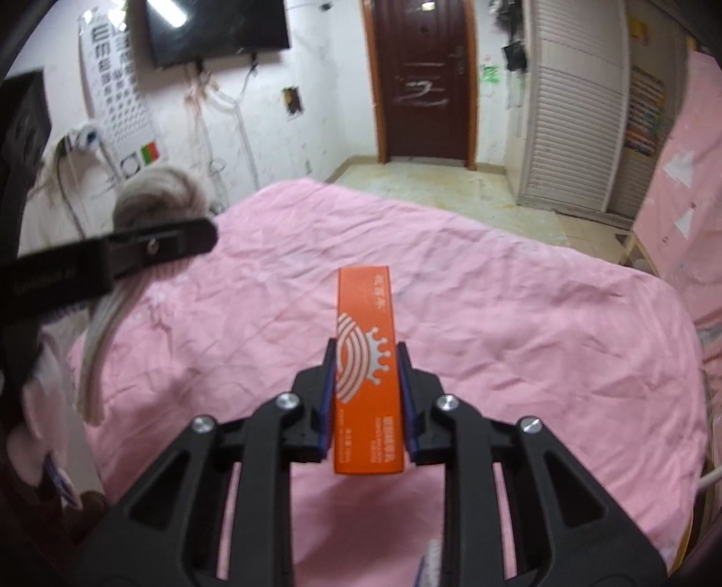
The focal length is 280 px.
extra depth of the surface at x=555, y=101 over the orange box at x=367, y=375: 41.1 inches.
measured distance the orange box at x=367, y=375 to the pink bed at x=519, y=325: 5.0 inches.
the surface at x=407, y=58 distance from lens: 68.4 inches.
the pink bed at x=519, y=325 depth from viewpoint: 6.6 inches.
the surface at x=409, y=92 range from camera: 76.9 inches.
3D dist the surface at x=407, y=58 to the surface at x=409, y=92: 12.6 inches.
